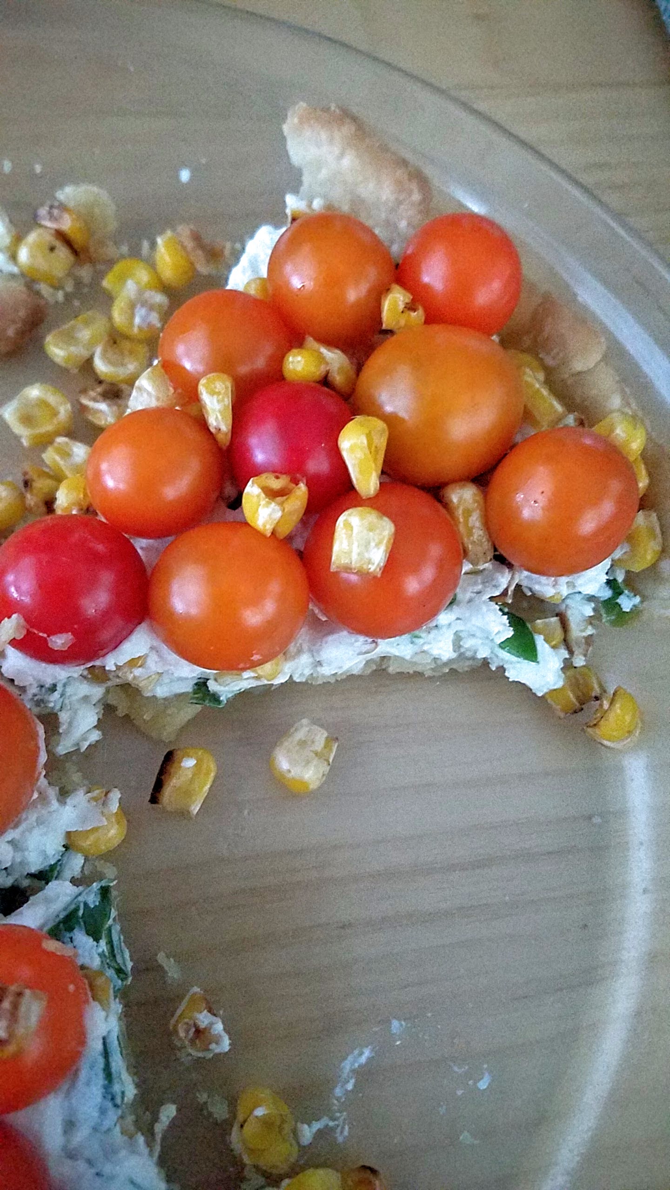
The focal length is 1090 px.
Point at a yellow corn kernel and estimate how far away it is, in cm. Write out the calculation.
Pixel: (469, 520)
Edges: (457, 483), (483, 564)
Apparent size = √((483 - 457)² + (564 - 483)²) = 85 px
Physical size ≈ 1.4 cm
Depth = focal length × physical size / apparent size = 1090 × 1.4 / 85 = 18.0 cm
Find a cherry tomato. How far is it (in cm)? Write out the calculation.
Pixel: (441, 402)
Edges: (385, 343), (497, 461)
Apparent size = √((497 - 385)² + (461 - 343)²) = 163 px
Physical size ≈ 2.6 cm
Depth = focal length × physical size / apparent size = 1090 × 2.6 / 163 = 17.4 cm
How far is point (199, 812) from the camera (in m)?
0.189
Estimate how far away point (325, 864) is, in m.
0.188
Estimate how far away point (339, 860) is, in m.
0.189
